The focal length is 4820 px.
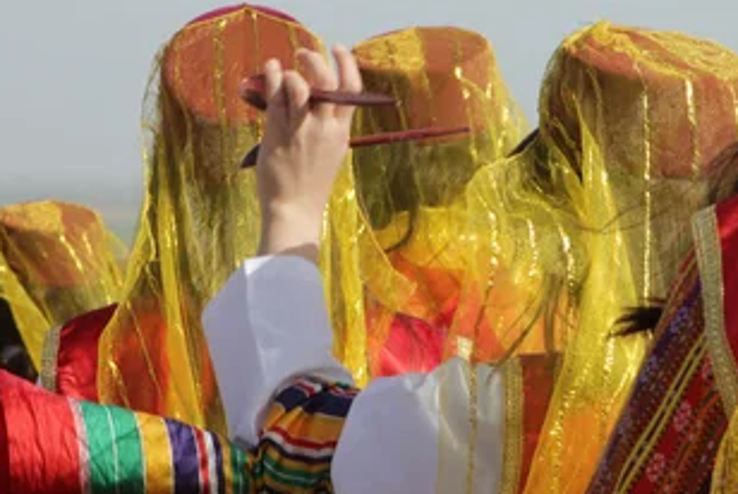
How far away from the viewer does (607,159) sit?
700 cm

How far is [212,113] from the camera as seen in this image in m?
7.31

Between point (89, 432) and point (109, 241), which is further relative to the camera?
point (109, 241)

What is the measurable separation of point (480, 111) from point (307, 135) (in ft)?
14.6

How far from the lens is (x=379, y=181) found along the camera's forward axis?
9.84m

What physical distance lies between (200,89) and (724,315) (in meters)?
3.25

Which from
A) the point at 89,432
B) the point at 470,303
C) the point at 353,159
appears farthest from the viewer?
the point at 353,159

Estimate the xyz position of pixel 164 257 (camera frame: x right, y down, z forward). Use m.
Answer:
(-0.32, 0.02, 7.45)

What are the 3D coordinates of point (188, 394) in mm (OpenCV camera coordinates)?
(-273, 222, 7288)

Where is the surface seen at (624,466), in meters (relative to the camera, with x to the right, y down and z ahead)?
(0.23, 0.20, 4.37)

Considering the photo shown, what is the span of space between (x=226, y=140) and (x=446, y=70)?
2825 mm

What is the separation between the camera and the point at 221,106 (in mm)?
7290

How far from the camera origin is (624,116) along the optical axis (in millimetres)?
6964

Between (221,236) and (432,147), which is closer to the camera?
(221,236)

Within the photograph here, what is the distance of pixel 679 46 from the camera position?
7.42 meters

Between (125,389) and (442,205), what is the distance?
2.53m

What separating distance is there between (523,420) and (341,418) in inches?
8.0

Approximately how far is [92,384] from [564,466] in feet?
8.21

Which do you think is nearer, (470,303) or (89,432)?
(89,432)

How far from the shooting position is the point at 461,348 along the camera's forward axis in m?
6.24

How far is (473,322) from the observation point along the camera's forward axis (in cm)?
666

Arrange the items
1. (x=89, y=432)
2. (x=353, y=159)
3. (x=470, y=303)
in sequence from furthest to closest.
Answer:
1. (x=353, y=159)
2. (x=470, y=303)
3. (x=89, y=432)

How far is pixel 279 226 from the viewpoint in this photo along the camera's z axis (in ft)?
18.7
